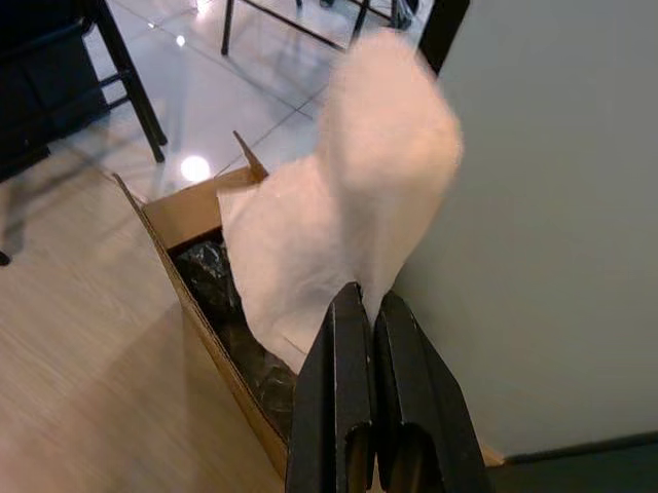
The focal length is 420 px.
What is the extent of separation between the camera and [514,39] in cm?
26.4

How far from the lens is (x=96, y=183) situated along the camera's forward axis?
93.8 cm

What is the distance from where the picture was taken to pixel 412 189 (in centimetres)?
8.3

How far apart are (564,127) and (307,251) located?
24.5 centimetres

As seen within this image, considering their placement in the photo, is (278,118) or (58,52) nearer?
(58,52)

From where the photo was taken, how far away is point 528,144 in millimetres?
310

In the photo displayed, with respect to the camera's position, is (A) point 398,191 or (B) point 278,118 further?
(B) point 278,118

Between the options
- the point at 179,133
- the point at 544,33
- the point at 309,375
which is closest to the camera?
the point at 309,375

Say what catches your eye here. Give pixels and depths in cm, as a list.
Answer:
- crumpled white paper tissue [350, 231]: 10.6 cm

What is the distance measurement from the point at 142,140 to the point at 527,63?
95.1cm

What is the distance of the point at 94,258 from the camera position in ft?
2.793

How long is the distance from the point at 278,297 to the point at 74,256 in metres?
0.871

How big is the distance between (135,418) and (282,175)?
73.7cm

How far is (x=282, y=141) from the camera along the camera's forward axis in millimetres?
1052

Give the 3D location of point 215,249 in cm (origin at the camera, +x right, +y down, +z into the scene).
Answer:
(-15.7, 0.9, 58.1)

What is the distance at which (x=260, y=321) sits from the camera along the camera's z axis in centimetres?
14.3

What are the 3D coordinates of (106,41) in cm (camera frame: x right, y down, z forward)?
(-41.2, -37.3, 77.1)

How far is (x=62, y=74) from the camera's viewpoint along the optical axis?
858 millimetres
